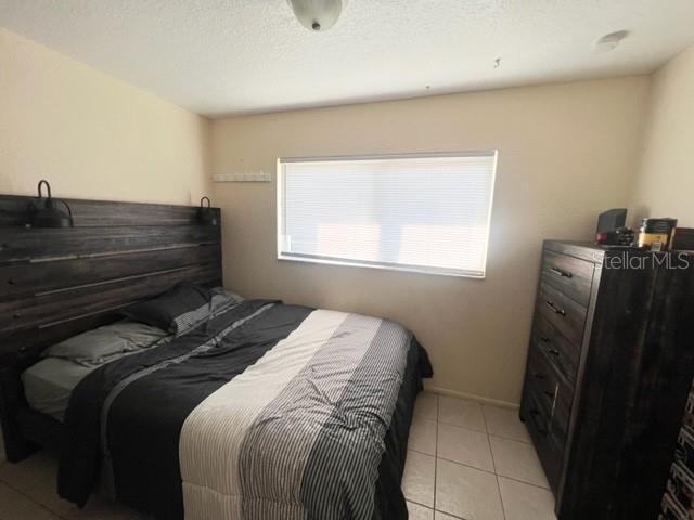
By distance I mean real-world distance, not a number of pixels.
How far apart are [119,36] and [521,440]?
3.40 m

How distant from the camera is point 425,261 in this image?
2.27 metres

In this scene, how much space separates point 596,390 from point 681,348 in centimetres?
35

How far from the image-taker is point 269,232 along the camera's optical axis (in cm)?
265

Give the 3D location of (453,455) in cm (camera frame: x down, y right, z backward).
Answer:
(122, 66, -169)

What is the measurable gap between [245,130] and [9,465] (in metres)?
2.77

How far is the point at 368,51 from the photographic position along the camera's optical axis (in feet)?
5.00

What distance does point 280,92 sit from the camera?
2070 millimetres

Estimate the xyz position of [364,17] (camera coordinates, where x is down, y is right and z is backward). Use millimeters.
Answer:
(-1130, 83, -1271)

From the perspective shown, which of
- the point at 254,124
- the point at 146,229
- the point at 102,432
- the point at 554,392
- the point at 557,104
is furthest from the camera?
the point at 254,124

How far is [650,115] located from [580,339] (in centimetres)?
151

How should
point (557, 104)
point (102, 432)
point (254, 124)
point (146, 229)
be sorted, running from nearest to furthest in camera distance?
1. point (102, 432)
2. point (557, 104)
3. point (146, 229)
4. point (254, 124)

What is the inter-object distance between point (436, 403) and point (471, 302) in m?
0.86

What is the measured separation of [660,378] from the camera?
1131 mm

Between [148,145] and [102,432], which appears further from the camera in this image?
[148,145]

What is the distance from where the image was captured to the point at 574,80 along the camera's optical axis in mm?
1764

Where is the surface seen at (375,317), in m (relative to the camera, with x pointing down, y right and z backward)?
(0.50, 0.25, -2.34)

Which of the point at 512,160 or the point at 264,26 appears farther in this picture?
the point at 512,160

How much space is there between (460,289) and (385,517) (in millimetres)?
1520

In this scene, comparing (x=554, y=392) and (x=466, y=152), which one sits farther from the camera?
(x=466, y=152)

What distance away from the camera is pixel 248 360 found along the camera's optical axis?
1.62m

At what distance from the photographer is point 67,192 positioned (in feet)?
5.65

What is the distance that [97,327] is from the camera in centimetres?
184
